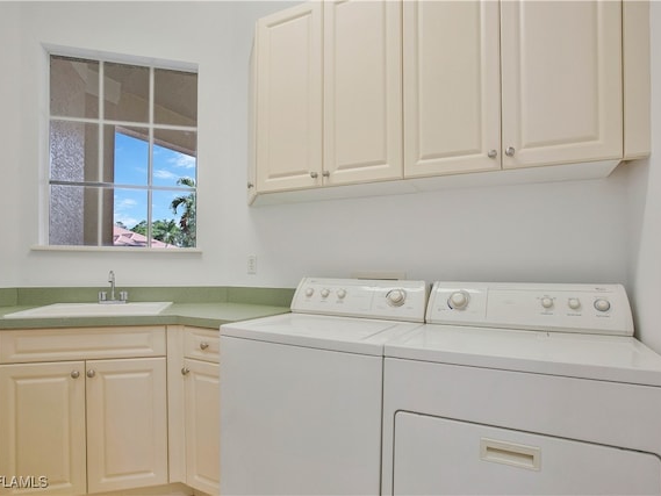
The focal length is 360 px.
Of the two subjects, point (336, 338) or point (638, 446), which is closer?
point (638, 446)

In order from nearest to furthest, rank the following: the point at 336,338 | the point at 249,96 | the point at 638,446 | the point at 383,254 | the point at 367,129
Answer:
the point at 638,446 < the point at 336,338 < the point at 367,129 < the point at 383,254 < the point at 249,96

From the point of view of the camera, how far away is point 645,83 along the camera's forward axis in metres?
1.12

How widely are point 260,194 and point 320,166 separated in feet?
1.29

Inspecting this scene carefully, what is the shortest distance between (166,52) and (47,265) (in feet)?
4.84

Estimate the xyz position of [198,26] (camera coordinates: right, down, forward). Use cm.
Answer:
(-84, -142, 233)

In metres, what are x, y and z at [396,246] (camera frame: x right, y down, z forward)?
(0.34, -0.01, 1.83)

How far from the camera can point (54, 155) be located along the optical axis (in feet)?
7.50

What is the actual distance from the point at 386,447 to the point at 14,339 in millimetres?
1606

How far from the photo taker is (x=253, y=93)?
1.86 meters

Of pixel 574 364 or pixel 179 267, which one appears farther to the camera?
pixel 179 267

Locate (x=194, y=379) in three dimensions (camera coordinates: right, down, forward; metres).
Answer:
(-0.62, 0.60, 1.66)

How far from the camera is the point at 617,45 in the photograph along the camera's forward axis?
1.15 m

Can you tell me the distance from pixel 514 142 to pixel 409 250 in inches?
27.5

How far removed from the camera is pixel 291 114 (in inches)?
67.4

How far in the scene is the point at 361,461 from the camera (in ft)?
3.50

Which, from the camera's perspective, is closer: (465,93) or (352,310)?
(465,93)

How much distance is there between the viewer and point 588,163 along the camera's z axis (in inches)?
48.6

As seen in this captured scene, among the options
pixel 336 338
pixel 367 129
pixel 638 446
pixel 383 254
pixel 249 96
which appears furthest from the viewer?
pixel 249 96

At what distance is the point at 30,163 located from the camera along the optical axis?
216 cm

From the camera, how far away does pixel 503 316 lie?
1347 mm

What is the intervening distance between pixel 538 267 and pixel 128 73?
2.63m

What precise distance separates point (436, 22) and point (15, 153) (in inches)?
93.1
